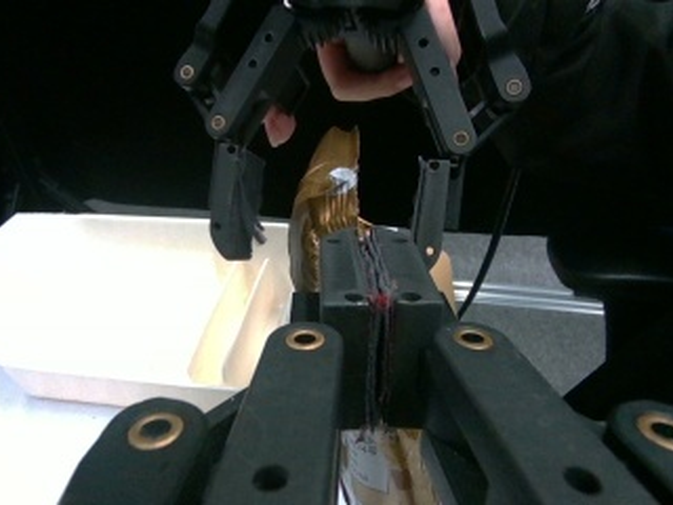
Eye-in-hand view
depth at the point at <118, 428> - 2.2 in
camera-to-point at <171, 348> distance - 13.1 in
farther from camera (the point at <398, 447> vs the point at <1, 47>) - the point at <1, 47>
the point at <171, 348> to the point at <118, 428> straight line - 11.7 in
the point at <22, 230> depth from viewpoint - 21.9 in
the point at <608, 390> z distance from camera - 16.6 in
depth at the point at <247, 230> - 6.9 in
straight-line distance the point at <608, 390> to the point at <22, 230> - 26.5 in
